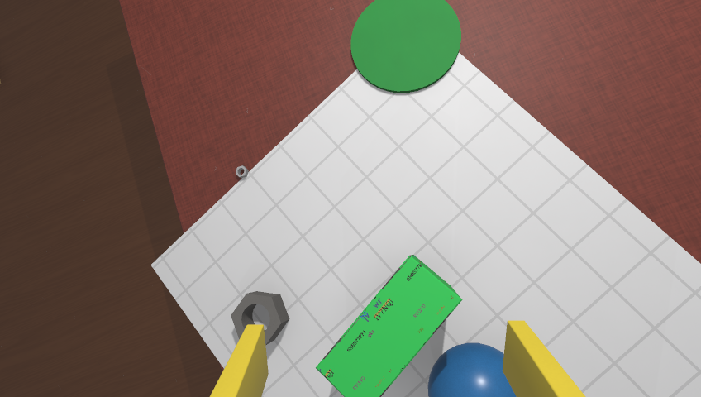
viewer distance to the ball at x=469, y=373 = 0.24 m
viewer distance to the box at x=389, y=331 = 0.22 m
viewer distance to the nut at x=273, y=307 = 0.31 m
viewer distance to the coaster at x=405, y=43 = 0.34 m
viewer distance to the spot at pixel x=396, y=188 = 0.33 m
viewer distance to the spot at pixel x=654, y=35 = 0.30 m
